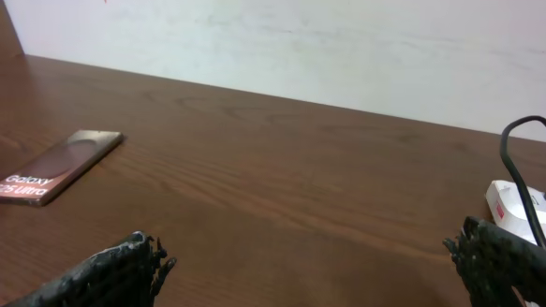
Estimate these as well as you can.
> What's the sideways correction so the jaws line up with the phone?
30.9cm left.
> Forward gap along the tool axis between gripper tips and the phone?
22.5cm.
